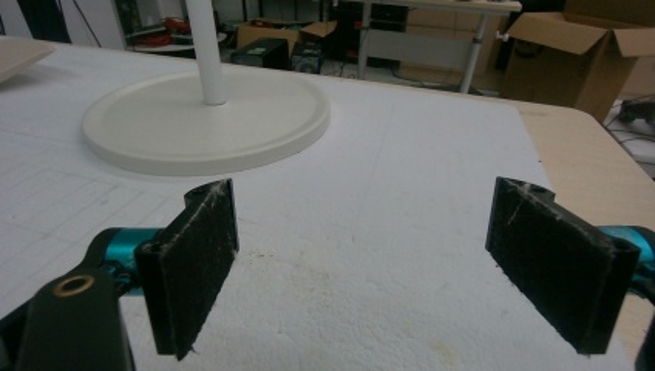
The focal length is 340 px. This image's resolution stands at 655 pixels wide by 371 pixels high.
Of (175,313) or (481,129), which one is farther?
(481,129)

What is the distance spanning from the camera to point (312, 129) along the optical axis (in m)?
0.263

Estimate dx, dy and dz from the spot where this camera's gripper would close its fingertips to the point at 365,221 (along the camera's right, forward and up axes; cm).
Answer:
(1.3, 7.9, -1.5)

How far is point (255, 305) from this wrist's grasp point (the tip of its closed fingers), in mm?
68

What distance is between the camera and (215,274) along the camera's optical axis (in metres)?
0.083

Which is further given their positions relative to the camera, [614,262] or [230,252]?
[230,252]

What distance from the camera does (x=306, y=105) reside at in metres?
0.299

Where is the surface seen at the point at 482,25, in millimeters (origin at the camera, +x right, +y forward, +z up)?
(737, 1584, 757)

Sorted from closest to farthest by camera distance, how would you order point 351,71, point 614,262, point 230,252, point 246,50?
point 614,262 → point 230,252 → point 246,50 → point 351,71

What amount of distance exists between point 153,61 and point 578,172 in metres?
0.495

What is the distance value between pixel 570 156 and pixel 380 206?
0.711 feet

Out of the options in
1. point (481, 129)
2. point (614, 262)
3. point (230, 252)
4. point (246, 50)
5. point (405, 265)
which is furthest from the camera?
point (246, 50)

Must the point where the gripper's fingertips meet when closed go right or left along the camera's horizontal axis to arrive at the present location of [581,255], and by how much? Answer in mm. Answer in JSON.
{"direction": "right", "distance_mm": 42}

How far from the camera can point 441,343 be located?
13.2cm

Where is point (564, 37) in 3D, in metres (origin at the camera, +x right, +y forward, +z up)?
(1.138, 1.598, 0.705)

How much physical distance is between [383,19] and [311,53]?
3.113 feet

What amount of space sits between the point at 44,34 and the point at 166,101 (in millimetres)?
1264

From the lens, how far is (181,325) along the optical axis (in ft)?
0.216

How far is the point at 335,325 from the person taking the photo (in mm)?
138

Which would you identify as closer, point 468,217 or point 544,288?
point 544,288

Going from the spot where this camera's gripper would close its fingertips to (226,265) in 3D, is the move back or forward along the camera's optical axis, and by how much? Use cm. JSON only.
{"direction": "back", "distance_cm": 2.2}

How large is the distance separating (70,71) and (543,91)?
6.942 ft

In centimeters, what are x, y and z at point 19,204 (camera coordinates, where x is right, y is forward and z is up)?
(-17.8, 19.3, -1.2)

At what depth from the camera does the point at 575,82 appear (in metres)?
1.659

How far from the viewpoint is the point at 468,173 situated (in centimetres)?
23.8

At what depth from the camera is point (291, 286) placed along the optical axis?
153 millimetres

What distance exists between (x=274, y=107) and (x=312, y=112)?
35 millimetres
